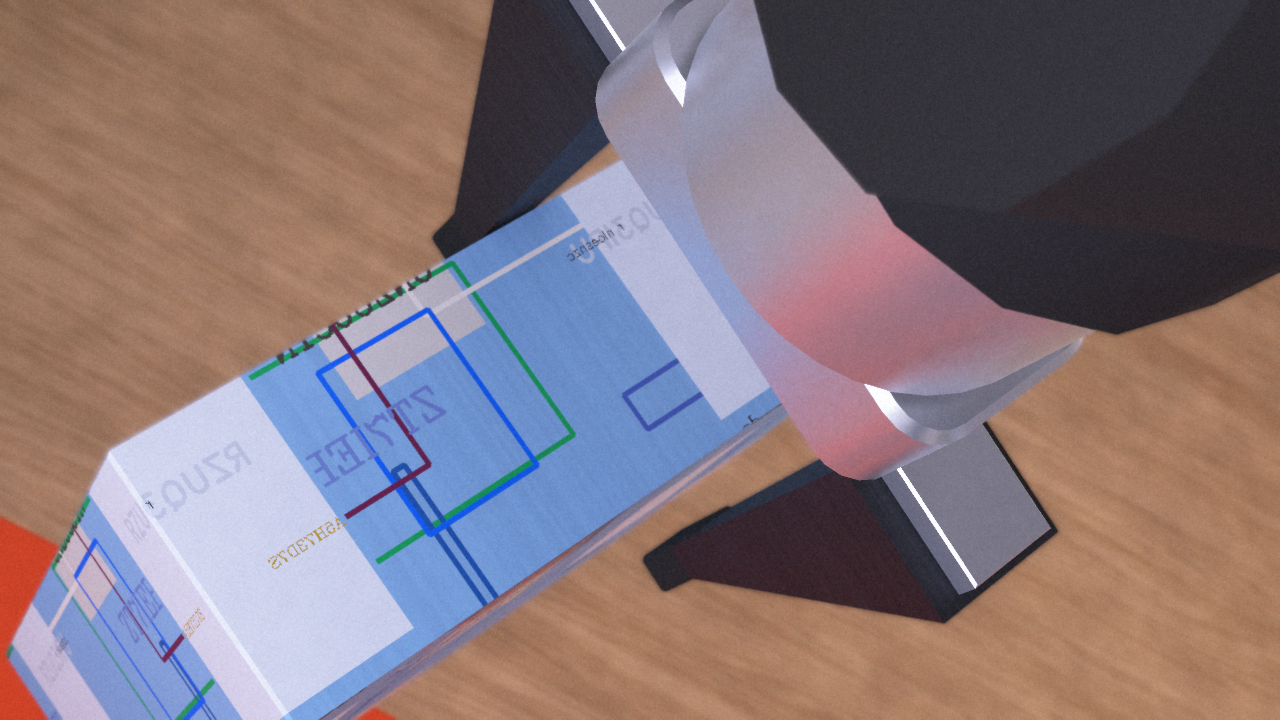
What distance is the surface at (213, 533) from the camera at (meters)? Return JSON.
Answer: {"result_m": 0.4}
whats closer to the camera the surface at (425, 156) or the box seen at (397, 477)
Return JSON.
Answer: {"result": "box seen at (397, 477)"}
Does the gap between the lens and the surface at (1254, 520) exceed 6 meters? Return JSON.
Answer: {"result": false}
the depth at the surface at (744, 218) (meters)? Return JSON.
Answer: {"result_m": 0.3}
